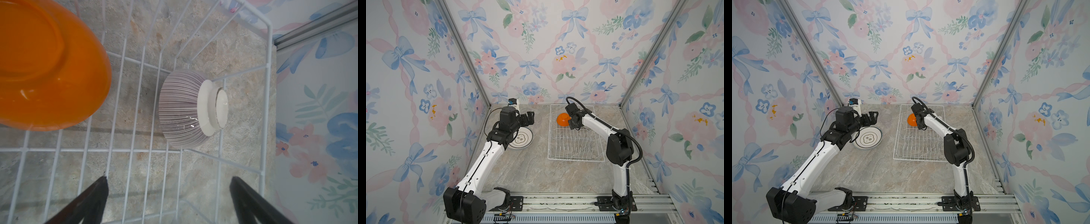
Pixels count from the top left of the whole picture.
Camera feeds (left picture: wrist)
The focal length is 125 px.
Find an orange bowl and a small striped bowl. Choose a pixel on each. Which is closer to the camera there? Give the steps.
Orange bowl: at (48, 68), depth: about 8.9 cm
Small striped bowl: at (182, 108), depth: about 14.2 cm
Compare the depths: 8.9 < 14.2
Closer to the camera: orange bowl
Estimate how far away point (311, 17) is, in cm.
32.7
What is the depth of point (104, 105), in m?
0.174
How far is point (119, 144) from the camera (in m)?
0.180
